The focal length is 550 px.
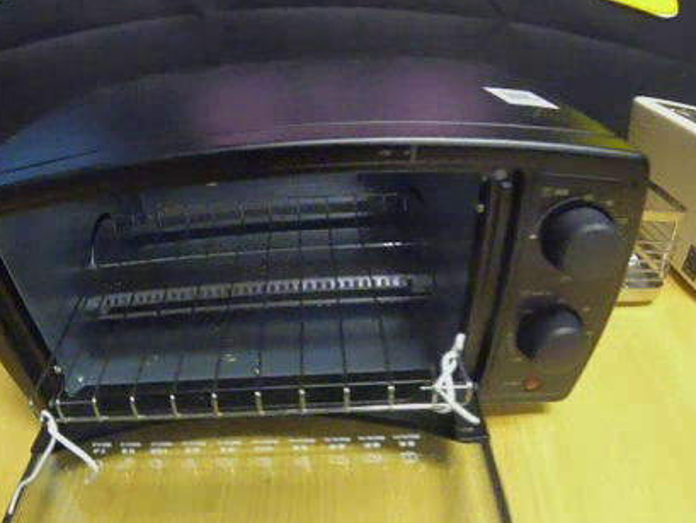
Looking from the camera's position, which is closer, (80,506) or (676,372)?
(80,506)

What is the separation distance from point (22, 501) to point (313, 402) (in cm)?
19.7

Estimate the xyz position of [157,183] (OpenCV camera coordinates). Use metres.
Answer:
(-0.073, -0.038, 0.207)

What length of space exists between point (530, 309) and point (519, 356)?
3.5 centimetres

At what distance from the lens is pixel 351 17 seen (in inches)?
24.15

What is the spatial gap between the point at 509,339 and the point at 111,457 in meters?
0.25

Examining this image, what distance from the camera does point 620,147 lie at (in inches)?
8.70

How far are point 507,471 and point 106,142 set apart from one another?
300 mm

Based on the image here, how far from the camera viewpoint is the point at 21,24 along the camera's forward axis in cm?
52.9

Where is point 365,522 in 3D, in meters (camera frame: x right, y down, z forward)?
(0.013, 0.157, 0.263)

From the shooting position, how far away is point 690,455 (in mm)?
304

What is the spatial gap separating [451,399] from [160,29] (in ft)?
1.88

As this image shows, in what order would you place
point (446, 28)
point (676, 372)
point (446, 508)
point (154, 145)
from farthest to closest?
1. point (446, 28)
2. point (676, 372)
3. point (446, 508)
4. point (154, 145)

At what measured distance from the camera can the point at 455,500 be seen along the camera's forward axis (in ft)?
0.91

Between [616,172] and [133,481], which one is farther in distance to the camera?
[133,481]

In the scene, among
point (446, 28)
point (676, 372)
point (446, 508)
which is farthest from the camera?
point (446, 28)

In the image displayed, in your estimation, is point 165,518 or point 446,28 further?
point 446,28

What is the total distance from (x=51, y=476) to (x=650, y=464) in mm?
395

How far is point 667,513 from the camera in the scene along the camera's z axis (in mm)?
260

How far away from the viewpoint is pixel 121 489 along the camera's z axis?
0.910 ft

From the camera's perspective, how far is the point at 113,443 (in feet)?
1.02

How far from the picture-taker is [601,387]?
0.37 meters

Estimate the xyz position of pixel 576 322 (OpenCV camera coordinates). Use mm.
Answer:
(116, 29, 260)
